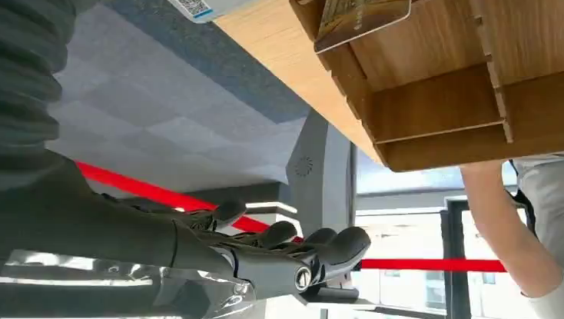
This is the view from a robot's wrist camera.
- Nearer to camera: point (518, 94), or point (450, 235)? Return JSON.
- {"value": "point (518, 94)"}
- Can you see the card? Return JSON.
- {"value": true}
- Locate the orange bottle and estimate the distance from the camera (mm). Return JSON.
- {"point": null, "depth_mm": null}
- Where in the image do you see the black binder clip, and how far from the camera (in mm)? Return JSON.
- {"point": null, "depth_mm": null}
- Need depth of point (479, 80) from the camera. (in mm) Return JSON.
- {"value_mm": 250}
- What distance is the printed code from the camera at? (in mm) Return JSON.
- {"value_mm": 276}
